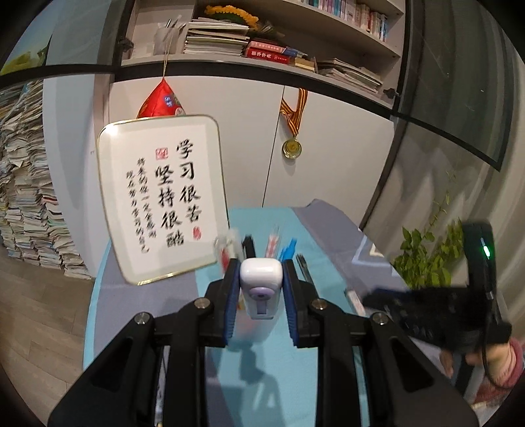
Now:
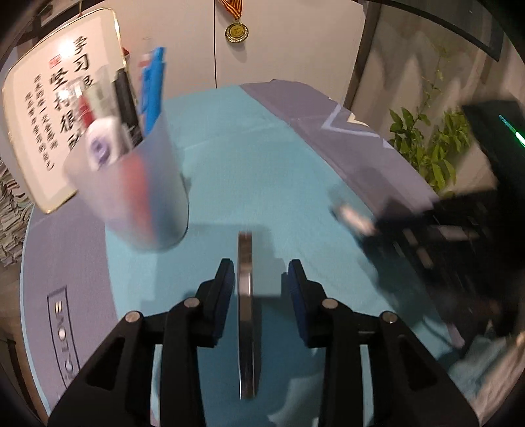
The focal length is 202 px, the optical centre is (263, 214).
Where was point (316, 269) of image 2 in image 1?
hidden
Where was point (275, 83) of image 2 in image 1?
[318, 208]
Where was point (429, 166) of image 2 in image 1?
[428, 275]
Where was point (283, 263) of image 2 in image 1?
hidden
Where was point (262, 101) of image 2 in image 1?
[310, 230]
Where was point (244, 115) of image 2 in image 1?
[299, 245]
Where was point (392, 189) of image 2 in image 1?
hidden
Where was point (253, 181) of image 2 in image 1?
hidden
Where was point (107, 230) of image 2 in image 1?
hidden
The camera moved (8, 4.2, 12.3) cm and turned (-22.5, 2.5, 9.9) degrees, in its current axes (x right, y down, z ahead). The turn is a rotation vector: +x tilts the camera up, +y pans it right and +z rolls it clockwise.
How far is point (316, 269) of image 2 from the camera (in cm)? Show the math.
In image 1: hidden, so can't triangulate
Depth by eye ≈ 15.0 cm
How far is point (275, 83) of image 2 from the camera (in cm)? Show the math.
In image 1: (318, 208)
Lens distortion: too large to triangulate
Depth by eye ≈ 37.7 cm
